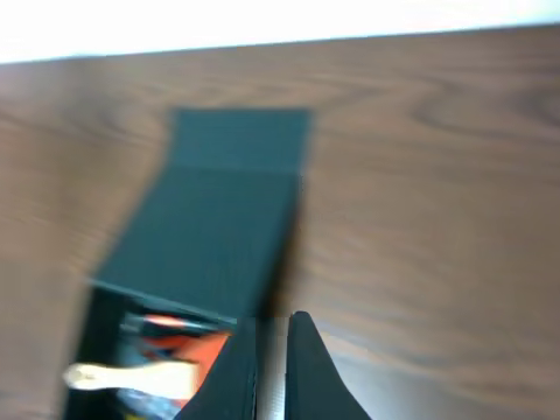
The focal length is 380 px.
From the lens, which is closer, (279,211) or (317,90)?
(279,211)

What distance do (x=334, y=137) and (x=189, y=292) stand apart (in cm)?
22.6

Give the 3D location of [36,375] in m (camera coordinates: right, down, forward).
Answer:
(-0.342, 0.232, 0.505)

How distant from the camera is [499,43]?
1.254 ft

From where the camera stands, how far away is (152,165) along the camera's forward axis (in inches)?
19.87

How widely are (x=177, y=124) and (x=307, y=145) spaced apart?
0.616 feet

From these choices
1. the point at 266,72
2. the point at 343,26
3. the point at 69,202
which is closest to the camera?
the point at 343,26

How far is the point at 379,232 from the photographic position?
0.387 metres

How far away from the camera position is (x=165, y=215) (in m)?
0.435

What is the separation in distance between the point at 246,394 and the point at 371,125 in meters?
0.384

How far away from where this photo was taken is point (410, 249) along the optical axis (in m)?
0.375

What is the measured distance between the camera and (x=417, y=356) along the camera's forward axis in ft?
1.163

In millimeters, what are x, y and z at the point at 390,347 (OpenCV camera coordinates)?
(103, 129, 364)

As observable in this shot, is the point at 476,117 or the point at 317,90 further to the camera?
the point at 317,90

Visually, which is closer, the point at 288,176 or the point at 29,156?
the point at 288,176

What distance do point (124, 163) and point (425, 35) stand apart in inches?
16.11

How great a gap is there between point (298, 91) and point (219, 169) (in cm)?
13.2

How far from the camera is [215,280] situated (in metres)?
0.365

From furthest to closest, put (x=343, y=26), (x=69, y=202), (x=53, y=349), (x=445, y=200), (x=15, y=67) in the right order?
(x=15, y=67)
(x=69, y=202)
(x=53, y=349)
(x=343, y=26)
(x=445, y=200)

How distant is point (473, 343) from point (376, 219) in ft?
0.451

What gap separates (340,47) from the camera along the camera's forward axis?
1.444ft

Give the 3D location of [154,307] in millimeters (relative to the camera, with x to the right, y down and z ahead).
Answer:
(-154, 119, 453)

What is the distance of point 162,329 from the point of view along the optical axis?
0.442m
